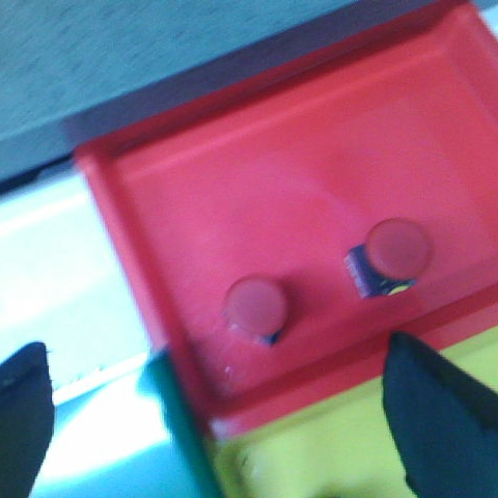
Taking the red button seen at (398, 246) as reference, does the red tray seen at (265, 178) lie to the right or left of it in the picture? Answer: left
In camera-relative terms, what left/right, up/down and forward/back movement carries the yellow plastic tray seen at (332, 448) to the position of the red tray seen at (265, 178)? (in mm) A rough figure will do. Answer: 40 millimeters to the left, 188 millimeters up, 54 millimeters forward
With fingers that open to 17 millimeters, is the red button seen at (398, 246) narrow enough for the gripper to close around it? Answer yes or no. Answer: no
which way does the red button seen at (398, 246) move in the image to get to the yellow plastic tray seen at (332, 448), up or down? Answer: down
